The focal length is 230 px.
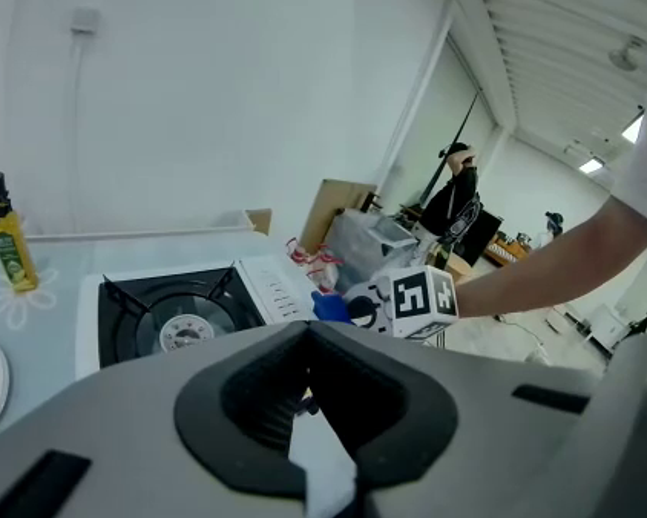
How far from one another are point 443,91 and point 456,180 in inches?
44.02

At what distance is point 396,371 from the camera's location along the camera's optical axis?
0.248 ft

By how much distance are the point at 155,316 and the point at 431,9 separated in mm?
2181

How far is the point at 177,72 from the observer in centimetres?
57.4

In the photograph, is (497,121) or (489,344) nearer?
(489,344)

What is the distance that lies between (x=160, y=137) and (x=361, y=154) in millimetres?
1257

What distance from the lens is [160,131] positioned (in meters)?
0.69

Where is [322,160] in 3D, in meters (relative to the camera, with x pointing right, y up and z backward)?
(0.001, 0.603, -1.323)

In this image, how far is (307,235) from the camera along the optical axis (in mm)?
1716

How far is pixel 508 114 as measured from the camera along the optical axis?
295.2 cm

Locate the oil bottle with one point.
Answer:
[5,235]

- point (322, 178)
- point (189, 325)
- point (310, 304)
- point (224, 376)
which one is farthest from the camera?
point (322, 178)

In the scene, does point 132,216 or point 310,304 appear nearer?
point 310,304

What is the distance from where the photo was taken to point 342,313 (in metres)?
0.36

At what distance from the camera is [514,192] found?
12.351ft

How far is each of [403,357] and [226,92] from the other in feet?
3.46

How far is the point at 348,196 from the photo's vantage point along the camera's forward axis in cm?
169.9

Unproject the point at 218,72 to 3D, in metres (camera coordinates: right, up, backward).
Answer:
(-0.412, 0.720, -0.663)
